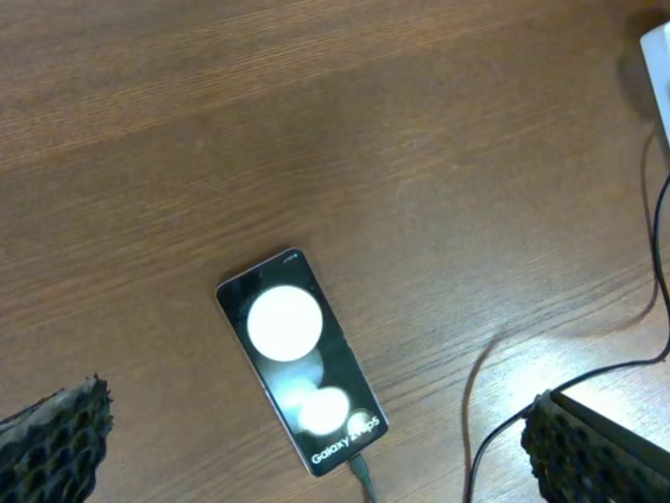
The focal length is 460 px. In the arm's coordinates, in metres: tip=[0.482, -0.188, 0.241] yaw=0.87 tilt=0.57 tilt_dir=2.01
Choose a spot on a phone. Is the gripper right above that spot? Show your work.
Phone: at (272, 299)
Going straight down, the gripper lands at: (240, 317)
Gap right in the picture ≈ 0.024 m
Gap up in the picture ≈ 0.014 m
Picture right, in the arm's axes = (cos(yaw), sin(yaw)) = (cos(0.87), sin(0.87)) = (0.645, 0.764)
Picture up, in the arm's axes = (-sin(yaw), cos(yaw)) = (-0.764, 0.645)
Move = gap right × picture right + gap up × picture up = 0.024 × (0.645, 0.764) + 0.014 × (-0.764, 0.645) = (0.005, 0.027) m
New position = tip + move = (0.482, -0.188) + (0.005, 0.027) = (0.487, -0.161) m
Length of the move = √(0.005² + 0.027²) = 0.027 m
Lined up (within 0.02 m)? 0.027 ≥ 0.02, so no
